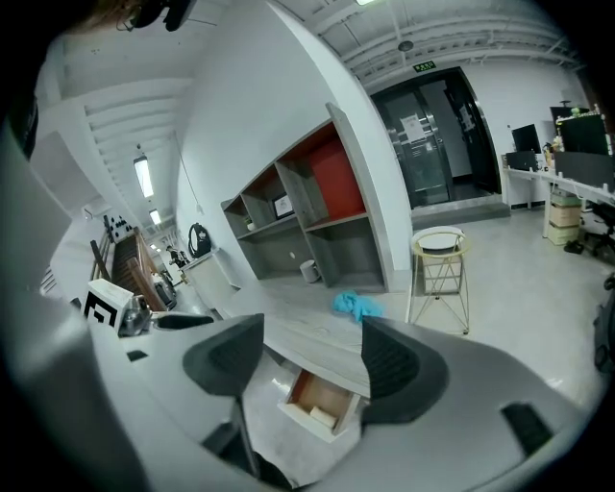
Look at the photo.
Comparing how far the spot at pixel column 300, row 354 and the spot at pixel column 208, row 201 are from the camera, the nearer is the spot at pixel column 300, row 354.
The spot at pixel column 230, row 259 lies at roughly 165.1 cm from the camera.
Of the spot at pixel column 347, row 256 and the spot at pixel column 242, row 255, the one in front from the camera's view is the spot at pixel column 347, row 256.
